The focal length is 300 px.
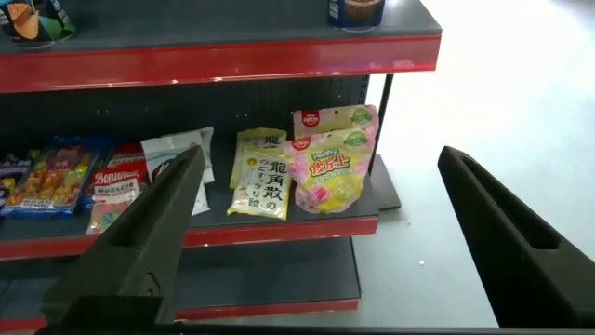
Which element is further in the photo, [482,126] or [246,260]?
[482,126]

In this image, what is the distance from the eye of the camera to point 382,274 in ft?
3.948

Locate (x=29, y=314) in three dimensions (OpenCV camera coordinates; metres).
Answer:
(-0.847, 0.470, 0.973)

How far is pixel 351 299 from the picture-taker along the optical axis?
38.54 inches

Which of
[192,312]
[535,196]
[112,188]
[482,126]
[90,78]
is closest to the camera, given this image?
[90,78]

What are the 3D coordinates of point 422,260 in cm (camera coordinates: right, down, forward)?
(51.0, 37.8, 123.9)

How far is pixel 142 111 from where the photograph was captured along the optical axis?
0.810 meters

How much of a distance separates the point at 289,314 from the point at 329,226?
0.495 metres

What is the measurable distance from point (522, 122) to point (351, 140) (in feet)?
5.435

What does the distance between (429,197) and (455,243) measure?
227 millimetres

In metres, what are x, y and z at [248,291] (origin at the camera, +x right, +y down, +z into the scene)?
(-0.156, 0.408, 1.002)

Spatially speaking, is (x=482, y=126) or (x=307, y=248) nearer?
(x=307, y=248)

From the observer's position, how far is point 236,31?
1.203 ft

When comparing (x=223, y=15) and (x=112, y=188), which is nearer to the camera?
(x=223, y=15)

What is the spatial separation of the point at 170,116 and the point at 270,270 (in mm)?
587

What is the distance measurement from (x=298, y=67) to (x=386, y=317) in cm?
104.6

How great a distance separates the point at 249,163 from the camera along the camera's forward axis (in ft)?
2.522

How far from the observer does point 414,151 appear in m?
1.609

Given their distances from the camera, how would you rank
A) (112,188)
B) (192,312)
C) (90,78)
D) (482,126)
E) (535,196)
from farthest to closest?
1. (482,126)
2. (535,196)
3. (192,312)
4. (112,188)
5. (90,78)

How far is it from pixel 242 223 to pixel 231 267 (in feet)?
1.422

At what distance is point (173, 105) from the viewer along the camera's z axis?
808mm

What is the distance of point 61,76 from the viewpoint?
1.172 feet

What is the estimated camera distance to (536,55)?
2.135 m
